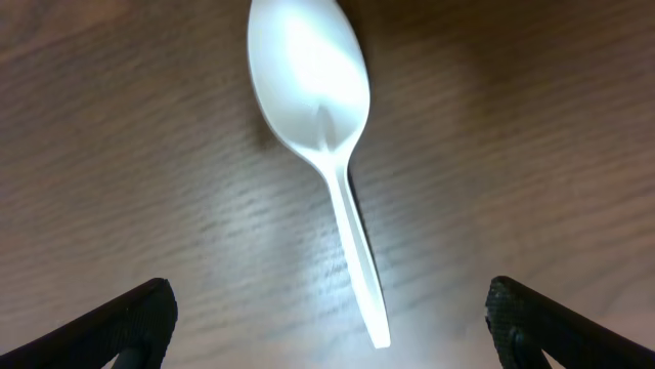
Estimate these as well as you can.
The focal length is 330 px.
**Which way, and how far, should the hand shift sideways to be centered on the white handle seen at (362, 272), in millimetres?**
Right: 17 mm

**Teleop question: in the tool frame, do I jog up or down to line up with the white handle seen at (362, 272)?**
Down

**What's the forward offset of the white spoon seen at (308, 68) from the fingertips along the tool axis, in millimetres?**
Roughly 46 mm

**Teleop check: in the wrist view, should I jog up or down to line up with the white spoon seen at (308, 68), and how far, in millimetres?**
Up: 60 mm

